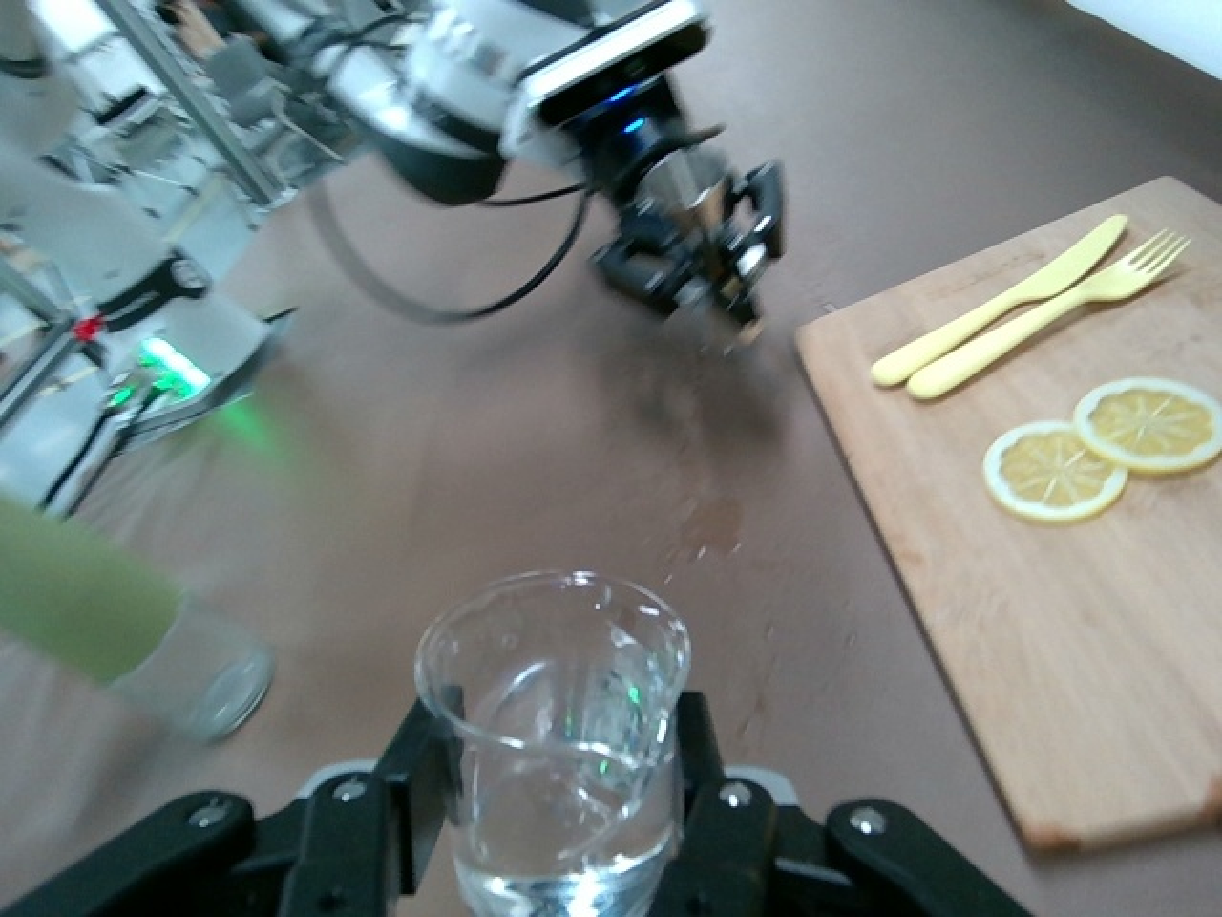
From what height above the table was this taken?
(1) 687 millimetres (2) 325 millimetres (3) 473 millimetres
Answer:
2
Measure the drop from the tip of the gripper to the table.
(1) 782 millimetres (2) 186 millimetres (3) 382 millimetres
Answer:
2
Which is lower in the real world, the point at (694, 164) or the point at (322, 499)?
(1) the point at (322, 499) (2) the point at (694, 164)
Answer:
1
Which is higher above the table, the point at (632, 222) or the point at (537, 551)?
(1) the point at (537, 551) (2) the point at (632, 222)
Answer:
2
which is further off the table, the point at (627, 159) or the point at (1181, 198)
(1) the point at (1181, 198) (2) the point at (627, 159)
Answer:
2
